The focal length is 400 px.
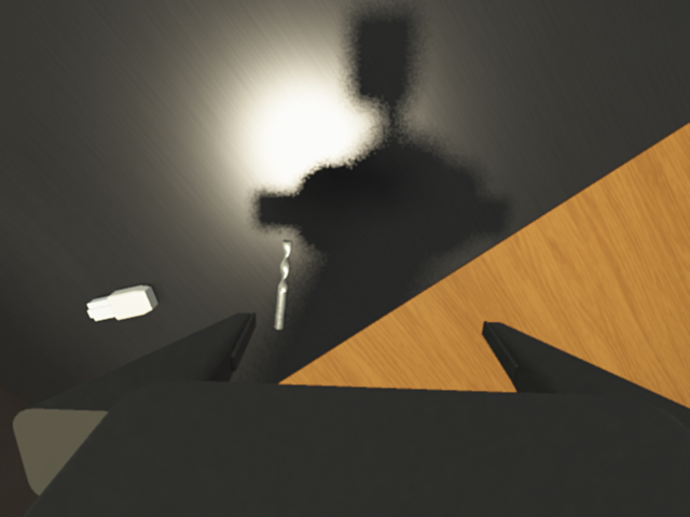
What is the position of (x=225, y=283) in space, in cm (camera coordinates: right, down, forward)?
(-7.5, 1.6, 25.4)

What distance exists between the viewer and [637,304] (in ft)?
4.069

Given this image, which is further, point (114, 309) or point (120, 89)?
point (114, 309)

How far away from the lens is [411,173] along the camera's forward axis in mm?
232

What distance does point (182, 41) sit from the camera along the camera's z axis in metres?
0.208

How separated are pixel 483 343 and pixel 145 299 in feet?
3.948

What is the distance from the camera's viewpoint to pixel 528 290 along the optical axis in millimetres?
1220

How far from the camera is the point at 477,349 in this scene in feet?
4.227

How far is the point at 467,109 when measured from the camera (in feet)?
0.724

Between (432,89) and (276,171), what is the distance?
0.097 m

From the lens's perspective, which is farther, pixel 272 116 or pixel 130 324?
pixel 130 324

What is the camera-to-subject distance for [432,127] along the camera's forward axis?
0.224m

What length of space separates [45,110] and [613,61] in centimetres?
30.7

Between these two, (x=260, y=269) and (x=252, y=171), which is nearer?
(x=252, y=171)

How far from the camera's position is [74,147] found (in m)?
0.225

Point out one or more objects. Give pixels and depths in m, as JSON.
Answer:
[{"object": "plug", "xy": [123, 304], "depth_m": 0.246}]

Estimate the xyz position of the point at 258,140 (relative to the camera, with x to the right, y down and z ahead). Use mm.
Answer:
(-49, -66, 225)

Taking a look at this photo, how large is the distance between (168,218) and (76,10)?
11.2 cm
